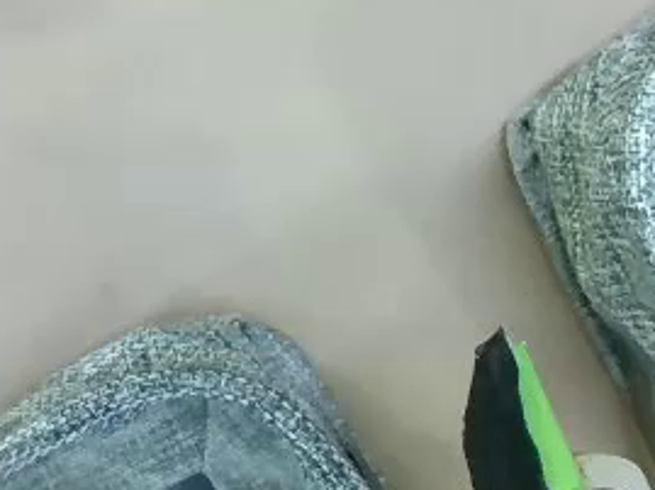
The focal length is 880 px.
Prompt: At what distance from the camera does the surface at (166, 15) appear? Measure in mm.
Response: about 241 mm

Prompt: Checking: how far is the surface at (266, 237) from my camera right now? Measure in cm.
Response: about 24.1 cm

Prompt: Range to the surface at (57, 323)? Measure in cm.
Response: about 24.1 cm

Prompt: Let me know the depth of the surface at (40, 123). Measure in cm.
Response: about 24.1 cm

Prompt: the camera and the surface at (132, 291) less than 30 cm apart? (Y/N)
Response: Y

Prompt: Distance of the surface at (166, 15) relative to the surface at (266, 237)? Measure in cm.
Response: about 6.9 cm

